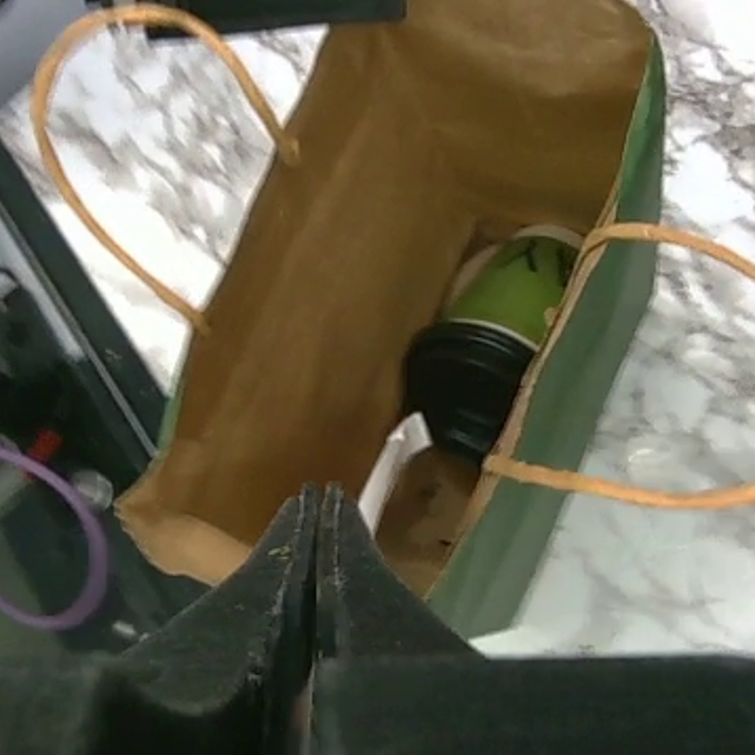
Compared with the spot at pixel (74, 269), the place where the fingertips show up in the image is lower.
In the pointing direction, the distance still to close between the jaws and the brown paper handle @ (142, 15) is 15.8 centimetres.
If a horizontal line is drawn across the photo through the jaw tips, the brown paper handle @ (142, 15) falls above it.
